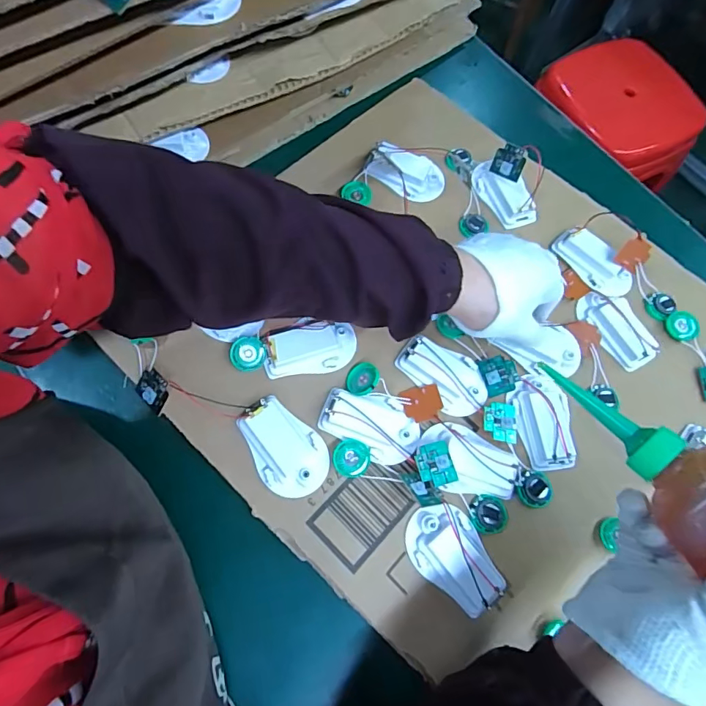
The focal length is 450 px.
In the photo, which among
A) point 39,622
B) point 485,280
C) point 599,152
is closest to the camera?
point 39,622

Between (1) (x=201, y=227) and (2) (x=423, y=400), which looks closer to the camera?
(1) (x=201, y=227)

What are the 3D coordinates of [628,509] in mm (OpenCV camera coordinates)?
(160, 91, 265)

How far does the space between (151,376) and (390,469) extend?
20.1cm

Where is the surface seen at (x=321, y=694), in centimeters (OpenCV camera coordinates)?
(-2.1, 23.0, 30.6)

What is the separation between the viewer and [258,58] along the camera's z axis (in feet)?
1.397

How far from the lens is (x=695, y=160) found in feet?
4.147

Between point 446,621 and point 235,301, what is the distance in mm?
267

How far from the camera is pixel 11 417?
21.6 cm

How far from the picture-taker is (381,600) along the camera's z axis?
1.074 ft

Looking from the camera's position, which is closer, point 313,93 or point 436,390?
point 436,390

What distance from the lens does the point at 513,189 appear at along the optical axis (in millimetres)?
431

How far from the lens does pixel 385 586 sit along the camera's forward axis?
13.01 inches

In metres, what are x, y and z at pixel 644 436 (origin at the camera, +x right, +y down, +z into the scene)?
(0.162, 0.046, 0.252)

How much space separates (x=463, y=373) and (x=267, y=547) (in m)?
0.205

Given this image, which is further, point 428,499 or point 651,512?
point 428,499

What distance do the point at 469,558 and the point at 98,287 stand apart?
0.293m

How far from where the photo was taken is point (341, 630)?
1.061 feet

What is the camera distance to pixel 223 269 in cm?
24.6

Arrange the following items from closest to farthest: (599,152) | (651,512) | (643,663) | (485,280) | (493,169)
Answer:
(643,663) → (651,512) → (485,280) → (493,169) → (599,152)

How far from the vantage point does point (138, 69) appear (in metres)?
0.328

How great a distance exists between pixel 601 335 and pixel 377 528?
25.9cm

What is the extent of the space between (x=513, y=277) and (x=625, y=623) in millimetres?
210
